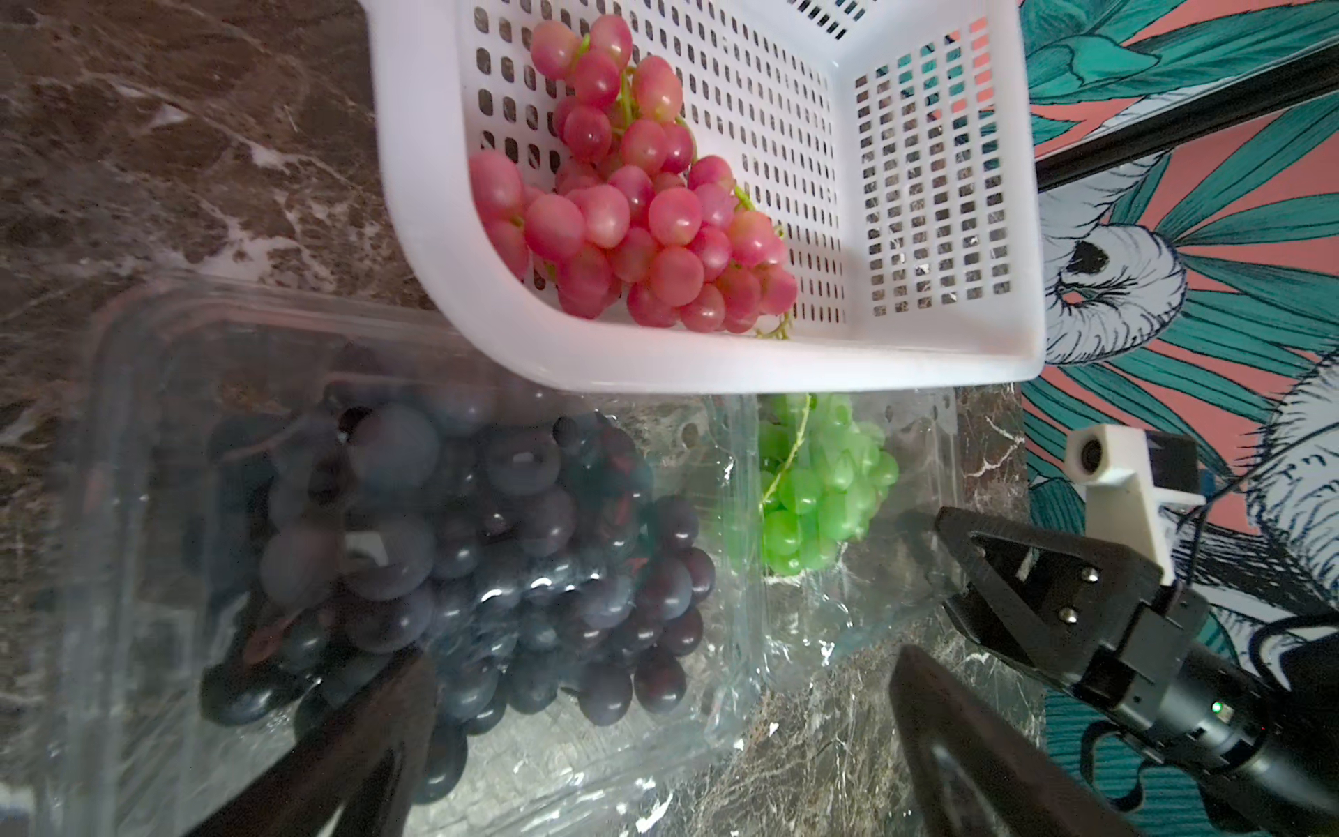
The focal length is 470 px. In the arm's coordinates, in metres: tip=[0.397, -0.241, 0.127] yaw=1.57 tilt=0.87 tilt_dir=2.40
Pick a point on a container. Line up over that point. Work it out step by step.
Container: pixel (206, 353)
Going straight down, the gripper lands at: (553, 616)
Gap right in the image ≈ -0.084 m
Gap up in the image ≈ 0.071 m
Image right, in the arm's axes = (cos(yaw), sin(yaw)) = (cos(1.57), sin(1.57)) = (0.001, 1.000)
Image up, in the arm's axes = (-sin(yaw), cos(yaw)) = (-1.000, 0.001)
Move = gap right · image right + gap up · image up = -0.084 · (0.001, 1.000) + 0.071 · (-1.000, 0.001) = (-0.071, -0.084) m
Target = tip + move = (0.397, -0.241) + (-0.071, -0.084) = (0.326, -0.325) m
Length of the move = √((-0.071)² + (-0.084)²) = 0.110 m
Already lined up (within 0.02 m)? 0.110 ≥ 0.02, so no
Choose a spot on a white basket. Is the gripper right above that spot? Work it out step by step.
White basket: pixel (858, 106)
Going straight down, the gripper lands at: (553, 616)
Gap right in the image ≈ 0.241 m
Gap up in the image ≈ 0.280 m
Image right, in the arm's axes = (cos(yaw), sin(yaw)) = (cos(1.57), sin(1.57)) = (0.001, 1.000)
Image up, in the arm's axes = (-sin(yaw), cos(yaw)) = (-1.000, 0.001)
Move = gap right · image right + gap up · image up = 0.241 · (0.001, 1.000) + 0.280 · (-1.000, 0.001) = (-0.280, 0.241) m
Target = tip + move = (0.397, -0.241) + (-0.280, 0.241) = (0.117, 0.000) m
Length of the move = √((-0.280)² + 0.241²) = 0.369 m
Lined up (within 0.02 m)? 0.369 ≥ 0.02, so no
